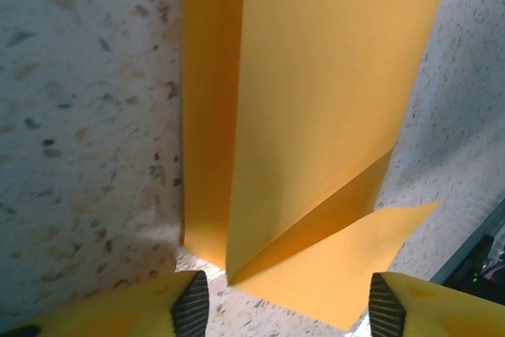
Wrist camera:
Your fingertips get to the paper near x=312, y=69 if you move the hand 0.006 m to the right, 0.048 m up and 0.032 m forward.
